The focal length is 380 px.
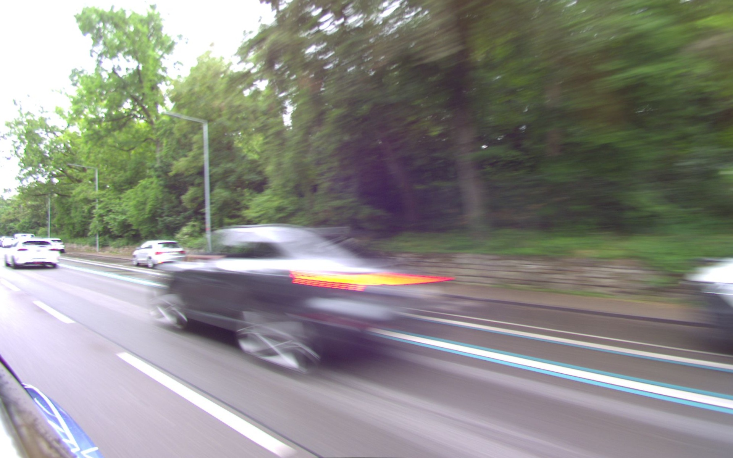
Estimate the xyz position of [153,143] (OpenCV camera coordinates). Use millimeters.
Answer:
(-20635, -8135, 37895)

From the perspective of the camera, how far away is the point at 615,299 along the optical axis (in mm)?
9125

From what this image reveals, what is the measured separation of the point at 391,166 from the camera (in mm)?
20736

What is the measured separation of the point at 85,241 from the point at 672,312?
52734 mm

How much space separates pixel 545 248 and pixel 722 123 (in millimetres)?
14137

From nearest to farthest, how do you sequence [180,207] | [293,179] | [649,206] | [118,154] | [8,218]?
1. [649,206]
2. [293,179]
3. [180,207]
4. [118,154]
5. [8,218]

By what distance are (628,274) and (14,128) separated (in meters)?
58.9

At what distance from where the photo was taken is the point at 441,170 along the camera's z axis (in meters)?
19.5

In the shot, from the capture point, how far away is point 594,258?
32.3ft

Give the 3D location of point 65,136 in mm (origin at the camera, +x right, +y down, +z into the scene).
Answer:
(-35135, -10575, 45241)

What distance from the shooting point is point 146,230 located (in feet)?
95.5

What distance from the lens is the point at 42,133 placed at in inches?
1808

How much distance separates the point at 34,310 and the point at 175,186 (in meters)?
21.9

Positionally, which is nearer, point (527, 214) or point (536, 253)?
point (536, 253)

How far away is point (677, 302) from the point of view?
333 inches

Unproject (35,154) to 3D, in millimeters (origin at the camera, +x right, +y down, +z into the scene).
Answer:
(-34254, -7554, 40066)

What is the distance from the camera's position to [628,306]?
8066mm

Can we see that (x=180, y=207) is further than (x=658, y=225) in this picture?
Yes

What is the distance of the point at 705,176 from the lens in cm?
1200

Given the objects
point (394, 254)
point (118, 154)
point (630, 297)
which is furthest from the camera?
point (118, 154)

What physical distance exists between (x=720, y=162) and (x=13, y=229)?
102 m

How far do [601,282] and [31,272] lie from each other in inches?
856

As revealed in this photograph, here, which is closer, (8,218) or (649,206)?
(649,206)
